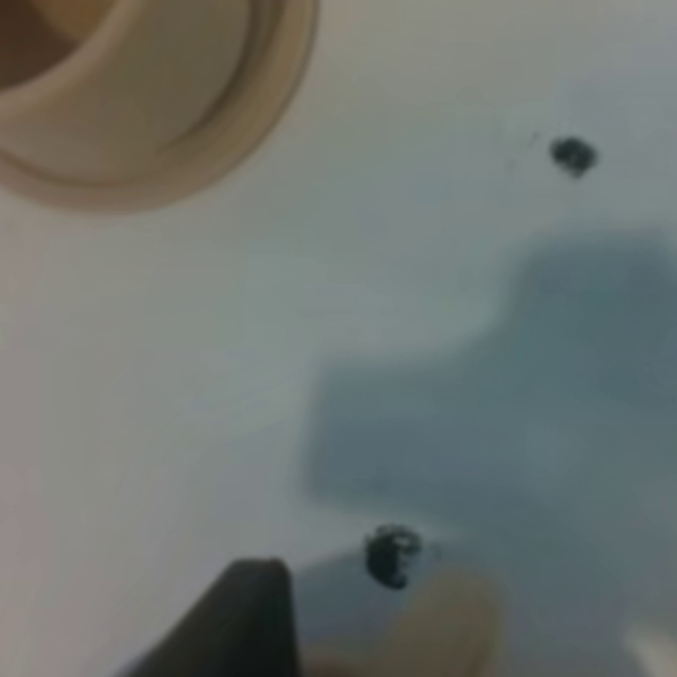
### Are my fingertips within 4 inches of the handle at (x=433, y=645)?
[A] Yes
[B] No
[A] Yes

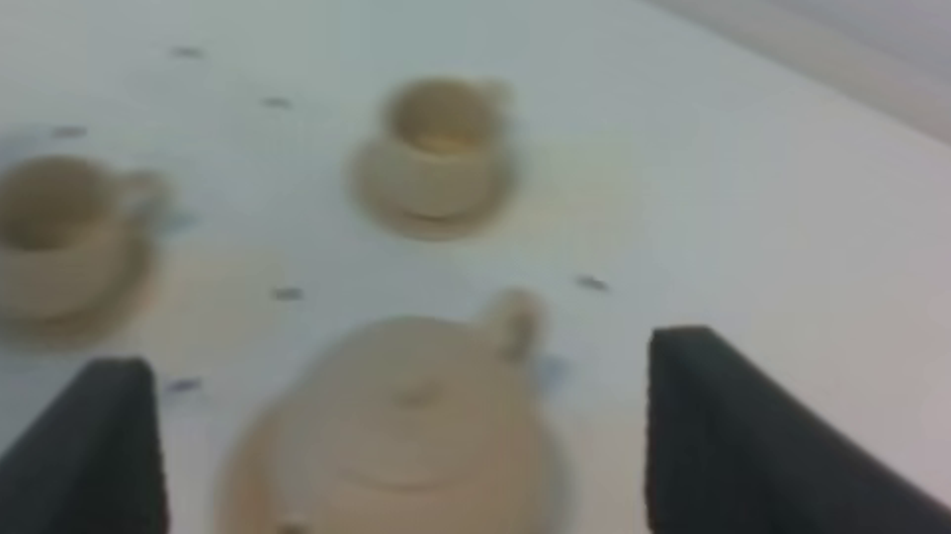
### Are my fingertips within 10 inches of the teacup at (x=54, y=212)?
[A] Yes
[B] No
[B] No

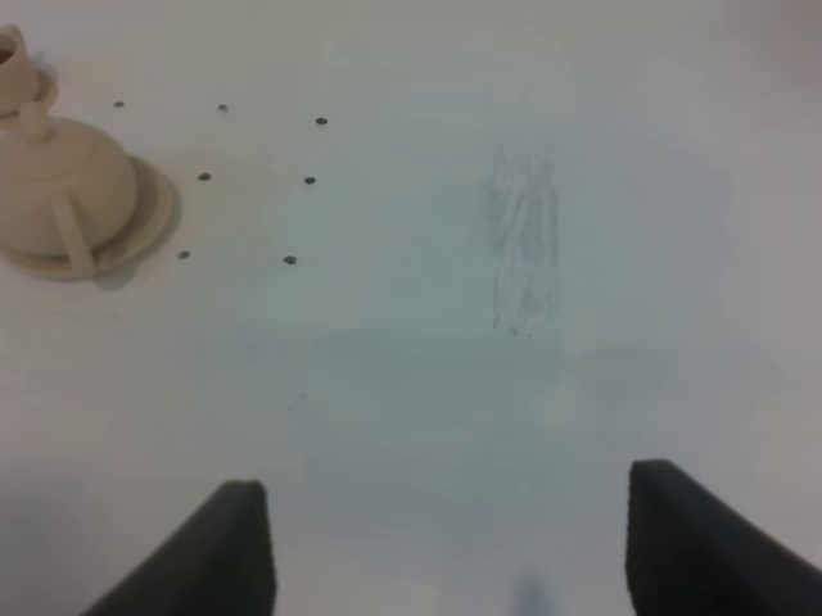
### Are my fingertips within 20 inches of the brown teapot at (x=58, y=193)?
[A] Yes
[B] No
[A] Yes

